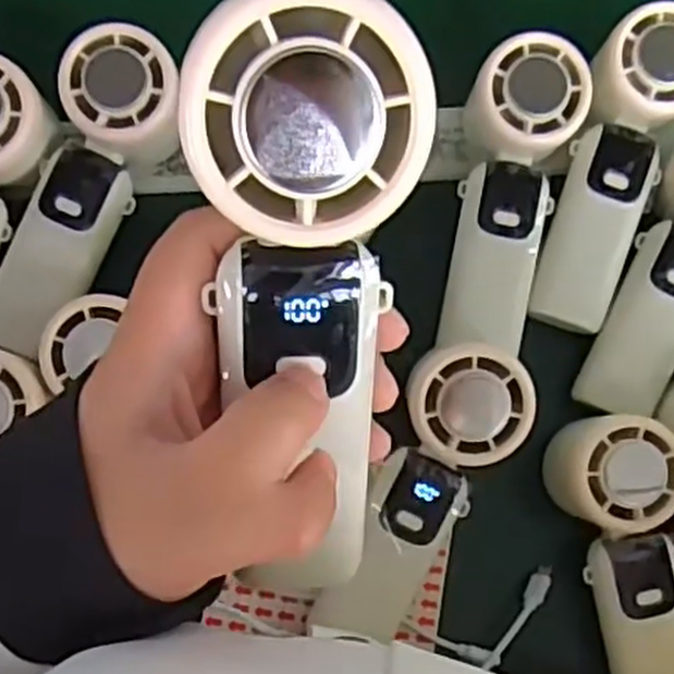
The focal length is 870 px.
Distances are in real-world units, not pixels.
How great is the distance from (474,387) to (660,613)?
15.2cm

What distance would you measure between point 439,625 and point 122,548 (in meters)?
0.279

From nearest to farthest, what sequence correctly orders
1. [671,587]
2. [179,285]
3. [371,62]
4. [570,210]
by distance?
[371,62] < [179,285] < [671,587] < [570,210]

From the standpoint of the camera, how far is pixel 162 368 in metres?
0.220

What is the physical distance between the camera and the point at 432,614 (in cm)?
44.3

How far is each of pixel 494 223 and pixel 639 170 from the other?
0.081m

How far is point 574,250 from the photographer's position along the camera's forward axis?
46.4cm

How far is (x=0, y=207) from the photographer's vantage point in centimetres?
44.1

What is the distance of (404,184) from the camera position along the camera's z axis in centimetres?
20.0

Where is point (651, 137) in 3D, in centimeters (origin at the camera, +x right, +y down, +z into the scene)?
(16.7, -10.4, 47.4)

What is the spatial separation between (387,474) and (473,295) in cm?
10.7

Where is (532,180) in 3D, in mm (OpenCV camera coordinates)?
(101, -79, 457)

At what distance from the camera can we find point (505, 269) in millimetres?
455

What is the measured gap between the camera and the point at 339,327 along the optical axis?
0.740 feet

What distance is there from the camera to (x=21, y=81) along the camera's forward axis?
42.5cm

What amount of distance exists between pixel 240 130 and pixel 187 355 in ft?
0.204

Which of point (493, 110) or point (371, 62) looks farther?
point (493, 110)

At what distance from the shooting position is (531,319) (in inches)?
18.32

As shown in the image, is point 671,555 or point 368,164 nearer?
point 368,164

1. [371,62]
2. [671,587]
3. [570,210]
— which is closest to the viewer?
[371,62]

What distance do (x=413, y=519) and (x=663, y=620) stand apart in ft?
0.454

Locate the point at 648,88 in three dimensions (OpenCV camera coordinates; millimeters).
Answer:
(157, -124, 453)
